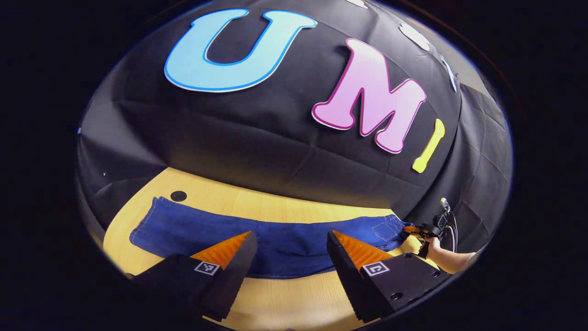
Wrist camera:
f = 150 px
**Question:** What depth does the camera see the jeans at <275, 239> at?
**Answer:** 0.326 m

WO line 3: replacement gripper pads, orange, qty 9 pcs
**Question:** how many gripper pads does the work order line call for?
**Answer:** The work order calls for 9 pcs.

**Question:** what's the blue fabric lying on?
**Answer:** a light wood tabletop

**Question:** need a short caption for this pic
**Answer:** Gripper view of folded blue fabric

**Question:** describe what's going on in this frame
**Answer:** A gripper with two dark jaws and orange inner pads is pointed at a folded piece of dark blue fabric on a light wood tabletop. Behind it hangs black cloth with big colorful letters on it, including a blue U and a pink M. Another device and what looks like part of an arm or hand show at the right edge.

